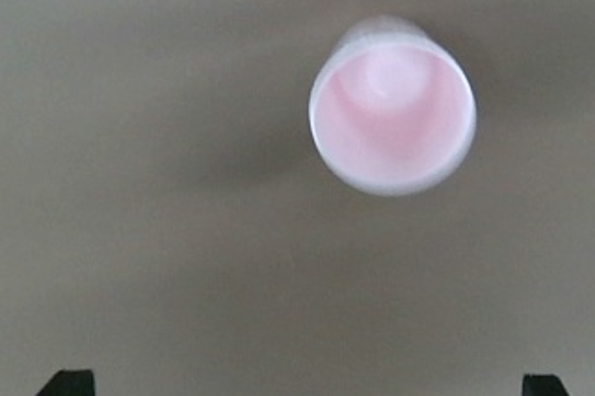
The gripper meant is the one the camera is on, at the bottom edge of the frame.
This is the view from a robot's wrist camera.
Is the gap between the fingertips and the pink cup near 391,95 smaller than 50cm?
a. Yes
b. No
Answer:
a
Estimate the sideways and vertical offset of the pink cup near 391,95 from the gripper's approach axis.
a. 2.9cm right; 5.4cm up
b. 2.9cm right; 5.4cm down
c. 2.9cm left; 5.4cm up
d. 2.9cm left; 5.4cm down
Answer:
a
